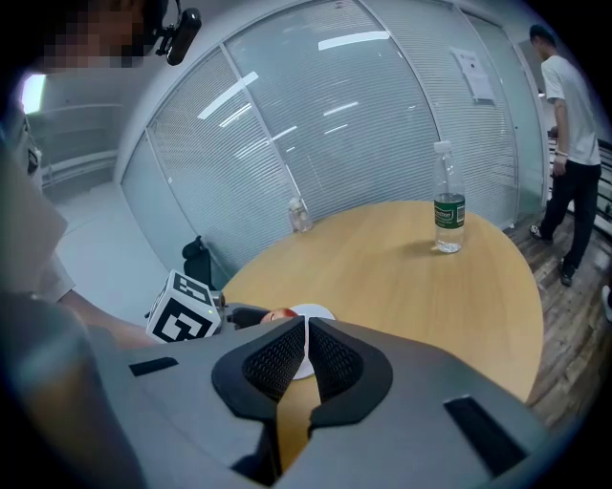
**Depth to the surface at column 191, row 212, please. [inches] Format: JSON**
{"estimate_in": 42.0}

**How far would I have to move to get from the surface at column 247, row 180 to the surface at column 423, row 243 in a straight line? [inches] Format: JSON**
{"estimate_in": 40.6}

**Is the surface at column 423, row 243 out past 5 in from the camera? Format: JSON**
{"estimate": true}

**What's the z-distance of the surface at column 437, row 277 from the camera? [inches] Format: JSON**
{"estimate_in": 8.5}

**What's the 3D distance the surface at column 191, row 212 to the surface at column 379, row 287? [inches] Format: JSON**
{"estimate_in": 57.7}

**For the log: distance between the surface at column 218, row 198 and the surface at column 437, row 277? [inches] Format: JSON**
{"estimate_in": 50.5}

